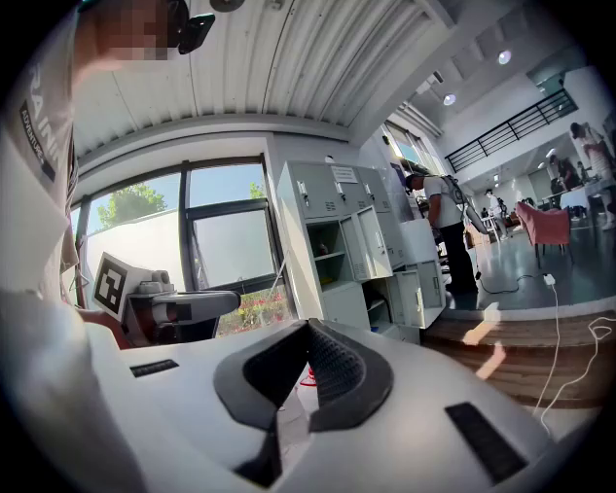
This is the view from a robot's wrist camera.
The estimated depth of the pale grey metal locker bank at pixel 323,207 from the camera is 0.955m.
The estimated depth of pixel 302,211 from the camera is 0.895m.
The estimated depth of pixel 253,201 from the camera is 1.539m.
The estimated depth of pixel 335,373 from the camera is 0.071m.
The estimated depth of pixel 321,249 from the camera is 1.204m.
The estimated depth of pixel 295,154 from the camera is 1.504m.
